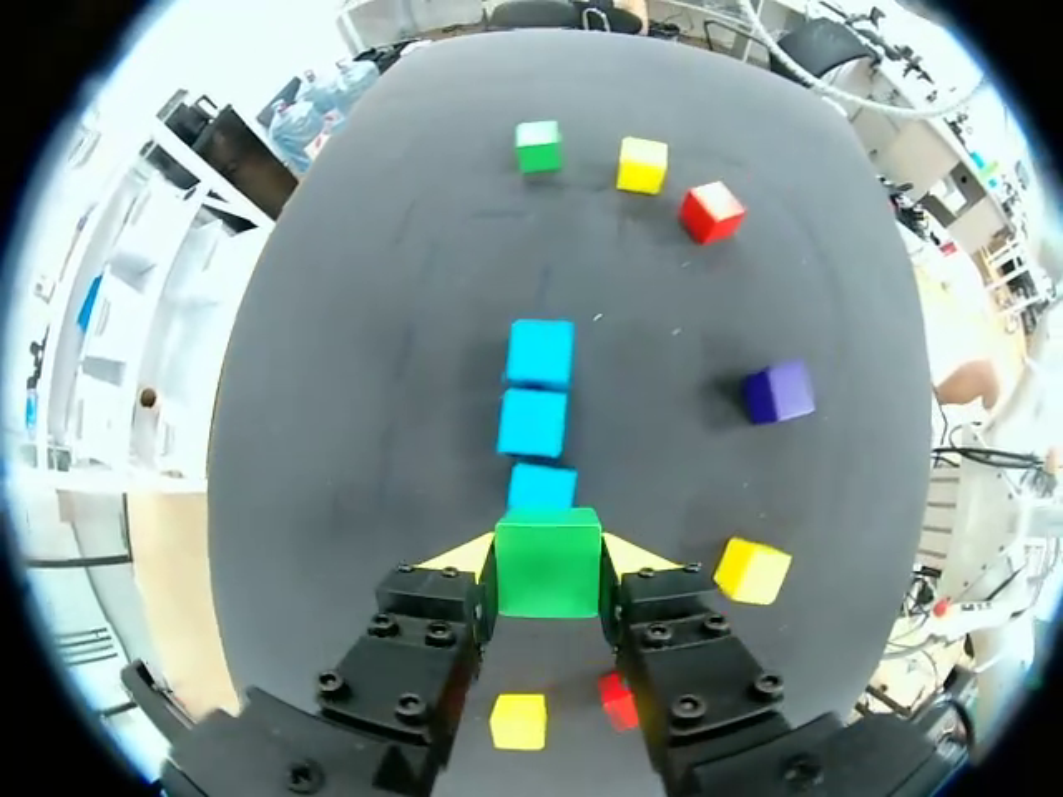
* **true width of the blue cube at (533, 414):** 1.2 inches.
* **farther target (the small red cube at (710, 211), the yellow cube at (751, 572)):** The small red cube.
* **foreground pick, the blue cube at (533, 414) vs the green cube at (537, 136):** The blue cube.
